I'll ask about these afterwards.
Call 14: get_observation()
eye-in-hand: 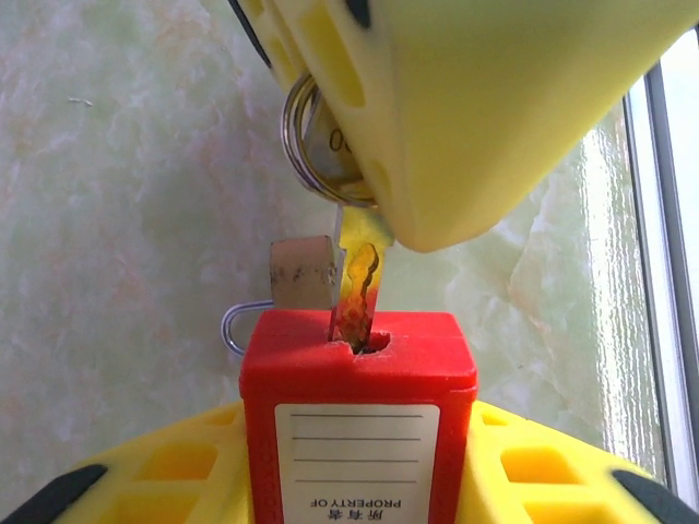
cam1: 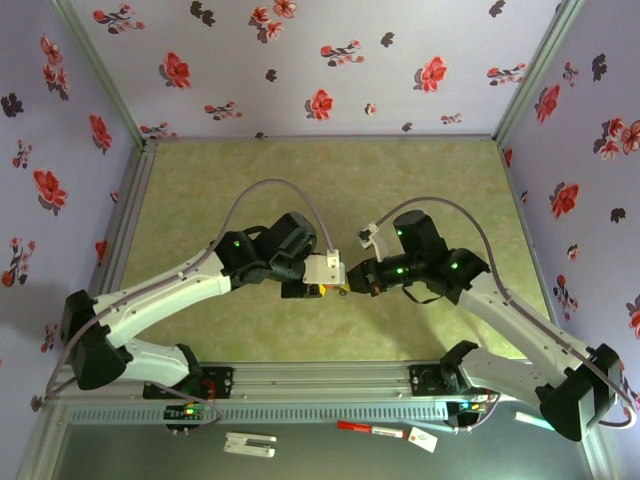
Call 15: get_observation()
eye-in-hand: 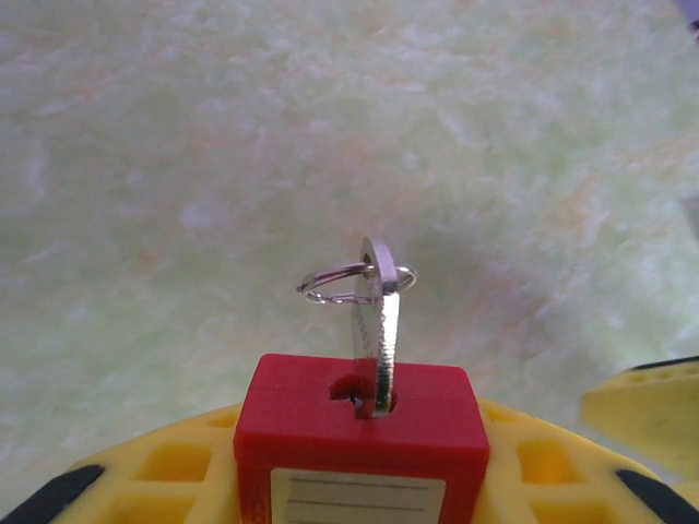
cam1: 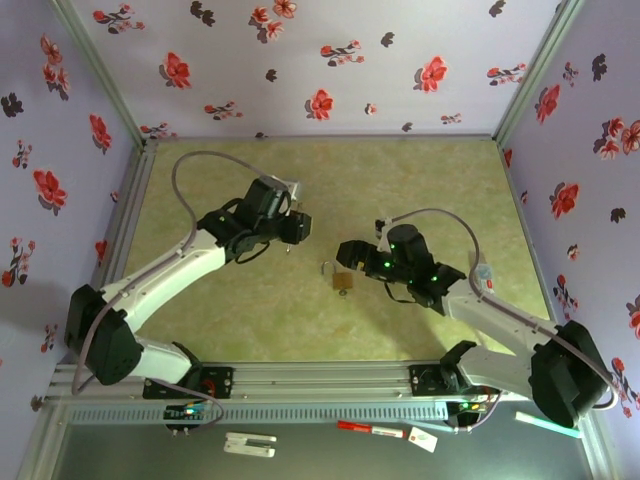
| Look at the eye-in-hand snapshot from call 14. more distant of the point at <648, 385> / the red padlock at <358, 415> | point at <648, 385> |
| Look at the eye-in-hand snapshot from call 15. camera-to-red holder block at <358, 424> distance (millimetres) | 66 |
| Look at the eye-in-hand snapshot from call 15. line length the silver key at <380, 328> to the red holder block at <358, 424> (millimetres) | 15 |
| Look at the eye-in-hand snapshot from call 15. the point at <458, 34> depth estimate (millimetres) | 408 |
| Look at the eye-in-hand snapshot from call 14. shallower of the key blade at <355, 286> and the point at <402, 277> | key blade at <355, 286> |
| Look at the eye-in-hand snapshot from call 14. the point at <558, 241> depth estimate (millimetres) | 255 |
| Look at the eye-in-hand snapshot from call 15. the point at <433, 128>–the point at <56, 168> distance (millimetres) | 282 |
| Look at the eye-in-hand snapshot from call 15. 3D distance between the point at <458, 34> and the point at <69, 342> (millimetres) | 409 |
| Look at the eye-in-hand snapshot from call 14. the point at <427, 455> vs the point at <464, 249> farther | point at <464, 249> |
